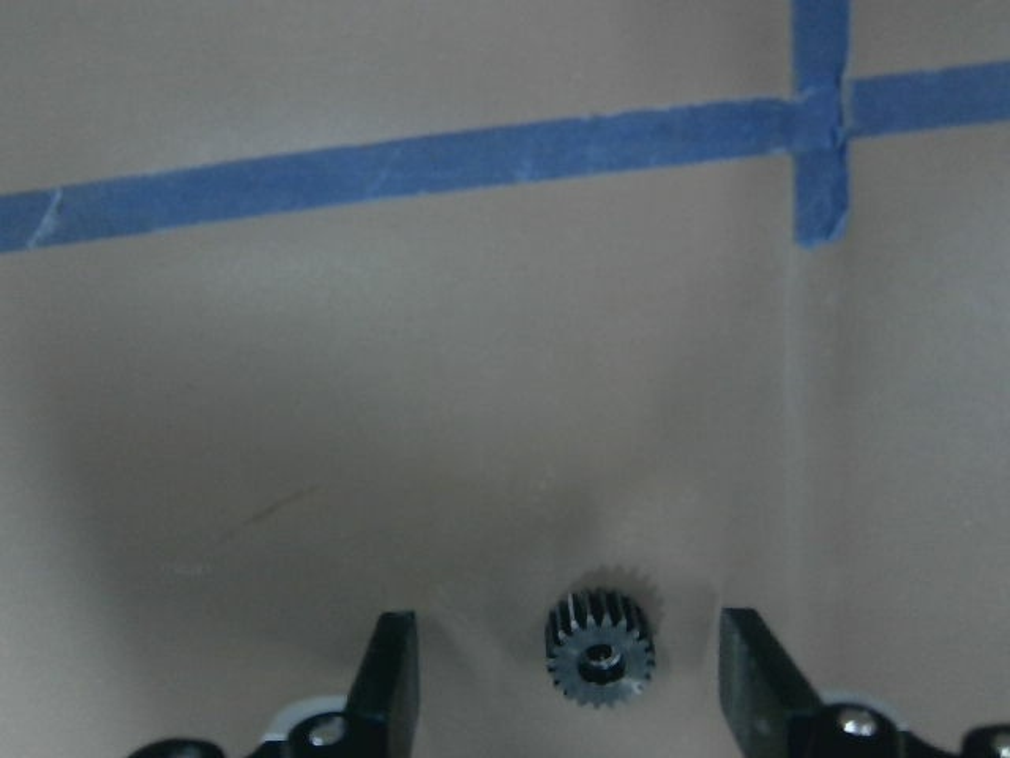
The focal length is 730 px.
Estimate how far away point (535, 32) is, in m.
0.12
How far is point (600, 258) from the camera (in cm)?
13.5
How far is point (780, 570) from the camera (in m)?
0.15
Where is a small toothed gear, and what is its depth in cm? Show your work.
Pixel: (602, 654)
Edge pixels: (594, 589), (605, 702)
Apparent size = sqrt((605 - 594)^2 + (702 - 589)^2) = 114 px
True size ≈ 2.2 cm
Distance = focal length * true size / apparent size = 730 * 2.2 / 114 = 14.1 cm
